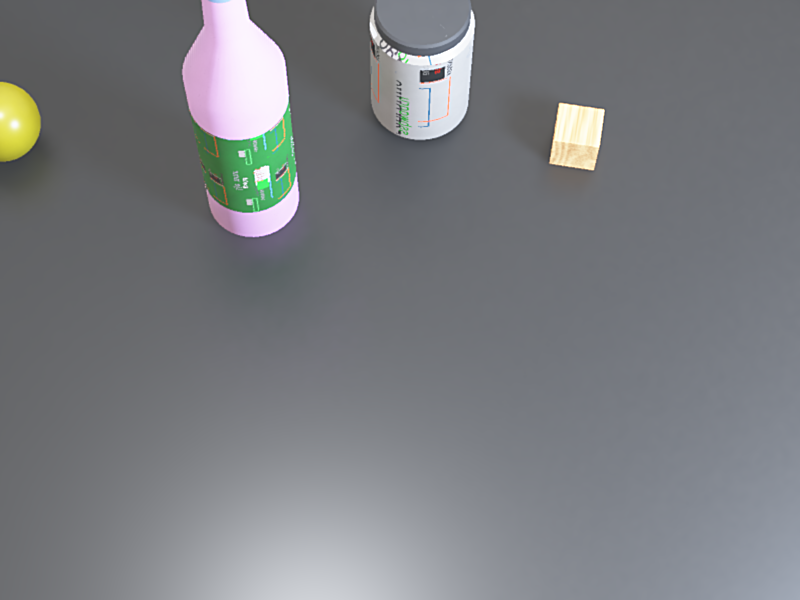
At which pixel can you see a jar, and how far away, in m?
(420, 65), 1.209 m

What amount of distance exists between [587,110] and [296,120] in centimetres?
25.2

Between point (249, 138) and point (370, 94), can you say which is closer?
point (249, 138)

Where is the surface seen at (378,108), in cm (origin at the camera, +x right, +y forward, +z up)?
(-1.8, 129.9, 16.4)

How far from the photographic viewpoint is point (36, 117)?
127.2cm

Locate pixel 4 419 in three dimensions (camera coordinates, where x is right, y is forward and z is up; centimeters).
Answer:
(-31.2, 119.4, -9.4)

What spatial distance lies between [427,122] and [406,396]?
24.1cm

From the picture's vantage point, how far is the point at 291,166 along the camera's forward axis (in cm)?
121.9

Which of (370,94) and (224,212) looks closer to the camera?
(224,212)

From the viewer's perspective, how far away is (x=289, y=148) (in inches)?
47.03

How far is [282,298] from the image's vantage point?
4.079 ft

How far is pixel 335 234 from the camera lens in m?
1.270

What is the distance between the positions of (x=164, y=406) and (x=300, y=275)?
15.7 centimetres

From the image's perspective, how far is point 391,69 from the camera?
1227 millimetres

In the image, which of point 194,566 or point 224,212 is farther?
point 224,212

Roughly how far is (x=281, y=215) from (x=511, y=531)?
0.324m

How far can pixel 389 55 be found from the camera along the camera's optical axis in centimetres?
121.3

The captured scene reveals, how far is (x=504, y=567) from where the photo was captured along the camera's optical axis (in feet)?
3.749
